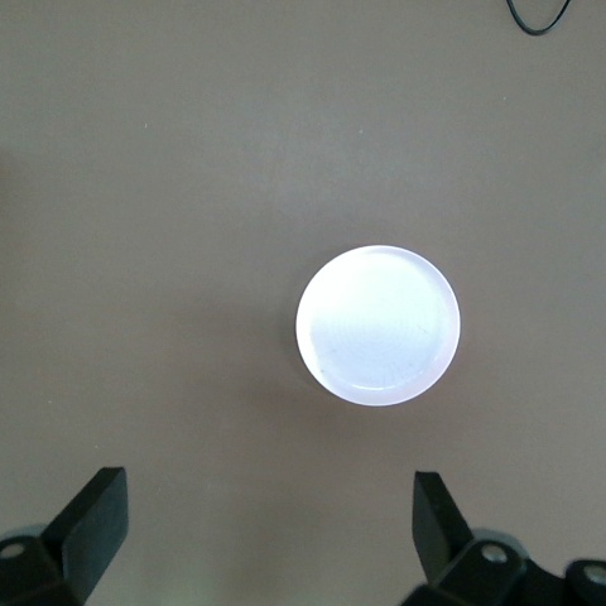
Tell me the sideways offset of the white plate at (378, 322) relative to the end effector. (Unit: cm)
9.5 cm to the right
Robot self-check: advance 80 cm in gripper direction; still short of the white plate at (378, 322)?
no
